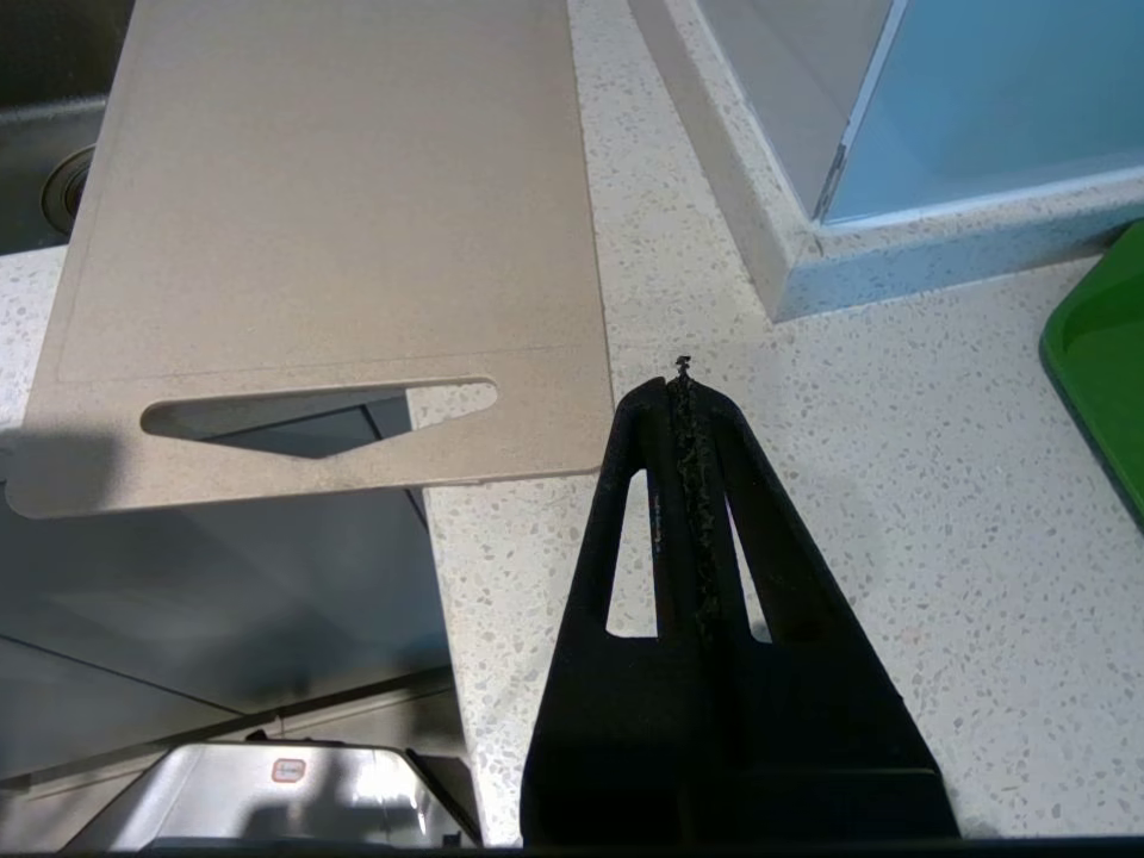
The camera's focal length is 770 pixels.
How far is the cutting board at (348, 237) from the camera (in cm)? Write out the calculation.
Actual size: about 25.0 cm
Edge pixels: (67, 261), (589, 218)
Size in pixels = sqrt((589 - 67)^2 + (261 - 218)^2) = 524 px
Distance from the camera = focal length * actual size / size in pixels = 770 * 25.0 / 524 = 36.7 cm
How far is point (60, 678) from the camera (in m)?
0.627
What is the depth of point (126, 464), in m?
0.312
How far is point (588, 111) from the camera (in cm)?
42.9
